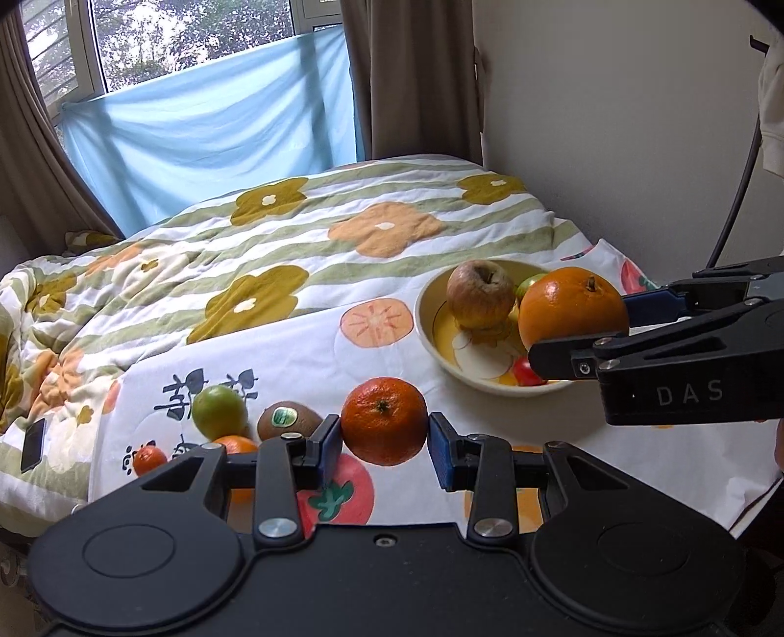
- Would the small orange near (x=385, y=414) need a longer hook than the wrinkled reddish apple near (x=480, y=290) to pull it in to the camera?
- no
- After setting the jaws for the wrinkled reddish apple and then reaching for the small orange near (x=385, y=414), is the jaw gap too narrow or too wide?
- too wide
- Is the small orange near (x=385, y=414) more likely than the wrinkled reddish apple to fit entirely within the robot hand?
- yes
